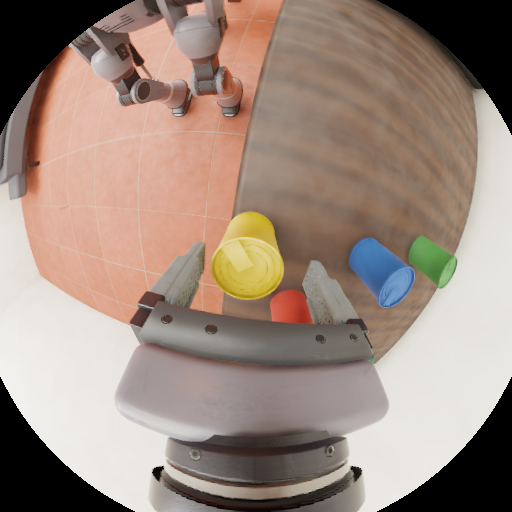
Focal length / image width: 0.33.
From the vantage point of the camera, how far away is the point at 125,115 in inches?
24.05

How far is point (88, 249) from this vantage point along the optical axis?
1.07 metres

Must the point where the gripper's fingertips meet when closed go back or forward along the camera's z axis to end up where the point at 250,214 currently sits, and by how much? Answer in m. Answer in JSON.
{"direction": "forward", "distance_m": 0.023}

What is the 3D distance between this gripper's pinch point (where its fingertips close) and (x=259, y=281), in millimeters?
22

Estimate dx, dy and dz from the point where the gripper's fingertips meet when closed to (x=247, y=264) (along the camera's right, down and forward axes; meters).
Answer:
(-0.007, -0.002, -0.027)

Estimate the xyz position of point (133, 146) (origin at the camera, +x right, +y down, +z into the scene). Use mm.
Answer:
(-786, -703, 732)

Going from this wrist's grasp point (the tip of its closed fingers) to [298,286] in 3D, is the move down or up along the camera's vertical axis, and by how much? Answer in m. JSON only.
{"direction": "down", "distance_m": 0.035}

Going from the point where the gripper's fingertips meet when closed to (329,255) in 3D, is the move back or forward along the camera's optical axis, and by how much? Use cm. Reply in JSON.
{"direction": "forward", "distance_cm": 5.6}

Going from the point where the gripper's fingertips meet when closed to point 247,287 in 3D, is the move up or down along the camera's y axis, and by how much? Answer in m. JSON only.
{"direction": "down", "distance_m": 0.018}

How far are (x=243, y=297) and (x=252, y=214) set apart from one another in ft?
0.29

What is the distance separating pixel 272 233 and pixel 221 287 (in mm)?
67

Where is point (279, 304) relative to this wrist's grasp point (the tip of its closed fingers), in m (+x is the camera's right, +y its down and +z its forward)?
(0.030, 0.056, 0.065)

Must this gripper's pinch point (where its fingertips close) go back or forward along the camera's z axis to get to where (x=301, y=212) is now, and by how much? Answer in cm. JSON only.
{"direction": "forward", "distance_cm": 3.2}

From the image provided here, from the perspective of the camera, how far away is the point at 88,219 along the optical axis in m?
0.94

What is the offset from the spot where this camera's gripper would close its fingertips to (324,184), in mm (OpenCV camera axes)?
(76, -88, 16)

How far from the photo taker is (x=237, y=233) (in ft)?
0.41

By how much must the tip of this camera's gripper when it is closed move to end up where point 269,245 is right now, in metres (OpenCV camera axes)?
(0.008, -0.015, -0.036)

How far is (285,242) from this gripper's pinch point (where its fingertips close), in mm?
64

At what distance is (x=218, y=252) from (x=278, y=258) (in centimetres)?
4.5

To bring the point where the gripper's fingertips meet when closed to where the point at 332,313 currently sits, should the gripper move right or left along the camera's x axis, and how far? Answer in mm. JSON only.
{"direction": "right", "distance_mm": 46}
